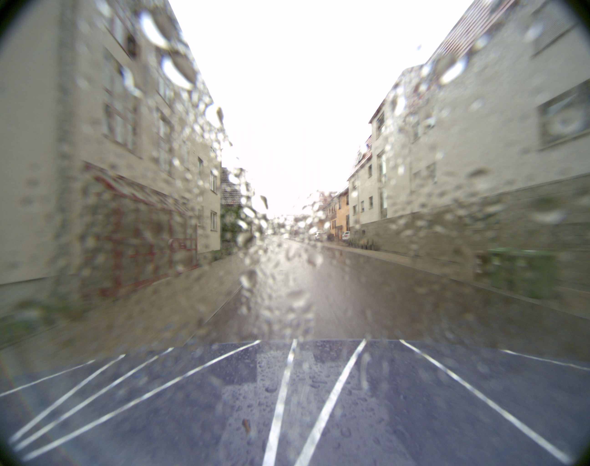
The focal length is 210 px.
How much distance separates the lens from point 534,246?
6162 millimetres

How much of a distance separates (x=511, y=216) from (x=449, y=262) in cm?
332

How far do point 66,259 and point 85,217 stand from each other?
90 cm

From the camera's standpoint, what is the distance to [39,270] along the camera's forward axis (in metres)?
3.83

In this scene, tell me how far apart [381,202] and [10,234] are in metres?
18.1

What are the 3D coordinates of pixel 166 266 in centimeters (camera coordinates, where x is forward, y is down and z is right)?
(648, 97, -404)

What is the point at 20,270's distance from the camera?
3552 millimetres

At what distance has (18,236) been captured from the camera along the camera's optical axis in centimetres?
351

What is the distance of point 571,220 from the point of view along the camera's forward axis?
5.34m

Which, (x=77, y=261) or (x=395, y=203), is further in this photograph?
(x=395, y=203)

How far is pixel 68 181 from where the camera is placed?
4.20 m

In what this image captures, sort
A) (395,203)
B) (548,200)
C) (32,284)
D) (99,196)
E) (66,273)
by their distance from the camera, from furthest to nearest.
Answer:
(395,203)
(548,200)
(99,196)
(66,273)
(32,284)

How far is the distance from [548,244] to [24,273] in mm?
12068

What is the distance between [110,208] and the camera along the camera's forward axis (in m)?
4.35

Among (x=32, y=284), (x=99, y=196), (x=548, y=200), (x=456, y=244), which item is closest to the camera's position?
(x=32, y=284)

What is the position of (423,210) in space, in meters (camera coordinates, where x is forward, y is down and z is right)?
(11.20, -1.33, 6.90)

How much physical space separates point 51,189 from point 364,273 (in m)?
9.07

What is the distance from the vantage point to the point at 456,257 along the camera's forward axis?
901cm

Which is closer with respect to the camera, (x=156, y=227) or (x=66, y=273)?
(x=66, y=273)

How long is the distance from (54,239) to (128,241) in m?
1.10

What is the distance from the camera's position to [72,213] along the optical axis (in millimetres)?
4212

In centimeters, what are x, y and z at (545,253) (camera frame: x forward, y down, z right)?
(590, 52, 710)

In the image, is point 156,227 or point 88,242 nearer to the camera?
point 88,242
